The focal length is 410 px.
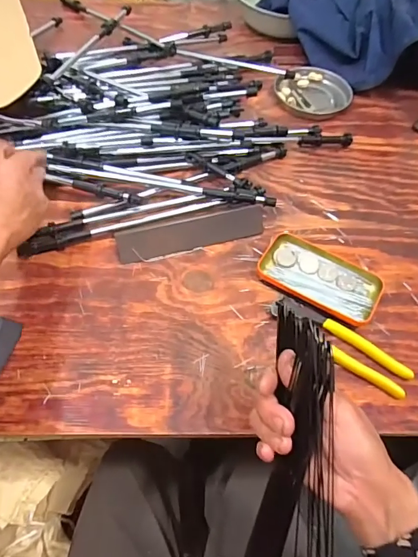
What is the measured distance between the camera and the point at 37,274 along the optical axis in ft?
1.659

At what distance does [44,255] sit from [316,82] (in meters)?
0.580

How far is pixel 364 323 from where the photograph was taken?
48.0cm

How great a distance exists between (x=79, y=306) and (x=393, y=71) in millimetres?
667

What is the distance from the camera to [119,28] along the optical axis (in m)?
0.810

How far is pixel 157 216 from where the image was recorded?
0.566 m

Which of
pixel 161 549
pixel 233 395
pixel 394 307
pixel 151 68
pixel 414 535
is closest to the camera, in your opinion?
pixel 414 535

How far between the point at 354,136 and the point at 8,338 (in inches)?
24.05

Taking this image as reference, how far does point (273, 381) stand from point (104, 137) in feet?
1.459

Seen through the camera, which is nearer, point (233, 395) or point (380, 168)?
point (233, 395)

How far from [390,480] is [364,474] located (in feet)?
0.068

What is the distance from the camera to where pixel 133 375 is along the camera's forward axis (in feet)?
1.452

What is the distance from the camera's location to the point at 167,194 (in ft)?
1.962

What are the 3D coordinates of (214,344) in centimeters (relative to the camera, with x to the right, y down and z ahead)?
(0.7, 7.5, 46.8)

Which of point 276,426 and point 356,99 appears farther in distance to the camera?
point 356,99

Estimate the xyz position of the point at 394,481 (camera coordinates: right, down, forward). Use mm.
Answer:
(137, 150, 306)

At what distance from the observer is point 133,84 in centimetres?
70.5

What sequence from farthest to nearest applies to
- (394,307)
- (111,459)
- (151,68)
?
(151,68)
(111,459)
(394,307)

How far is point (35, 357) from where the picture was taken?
0.449 meters

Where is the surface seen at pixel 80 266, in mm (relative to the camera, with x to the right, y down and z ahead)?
(-161, -15, 519)

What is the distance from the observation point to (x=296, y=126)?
69.3 cm

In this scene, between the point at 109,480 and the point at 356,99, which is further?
the point at 356,99

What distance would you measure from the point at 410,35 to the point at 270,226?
1.396ft
